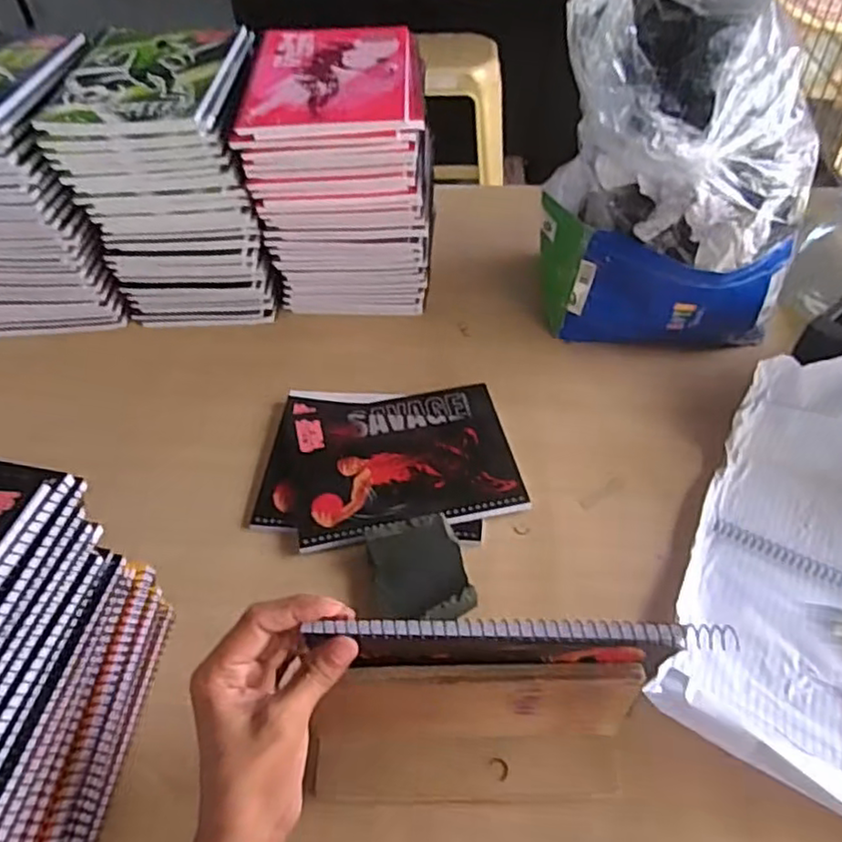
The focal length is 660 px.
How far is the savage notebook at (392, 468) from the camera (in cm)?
58.5
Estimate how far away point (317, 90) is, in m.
0.61
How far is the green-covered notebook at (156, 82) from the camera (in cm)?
63.0
